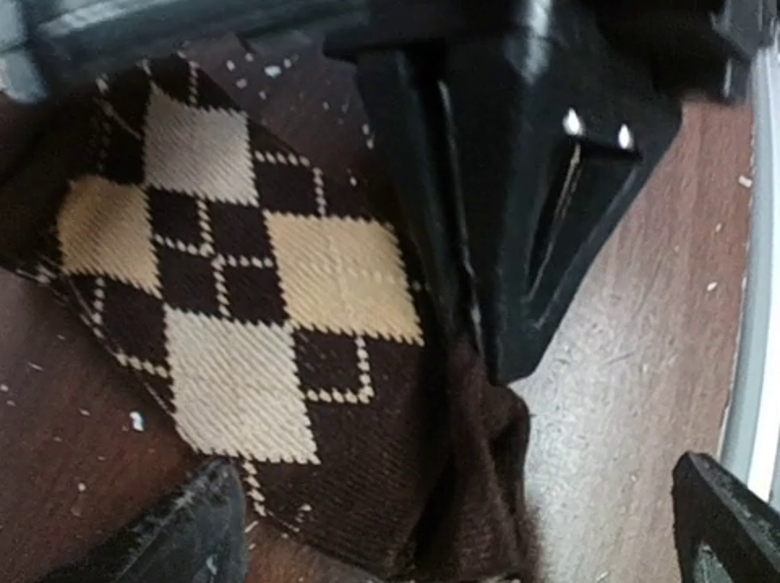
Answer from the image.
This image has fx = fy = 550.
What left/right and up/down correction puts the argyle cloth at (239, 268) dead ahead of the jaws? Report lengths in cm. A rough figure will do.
left by 6; up by 2

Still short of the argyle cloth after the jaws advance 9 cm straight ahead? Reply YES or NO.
NO.

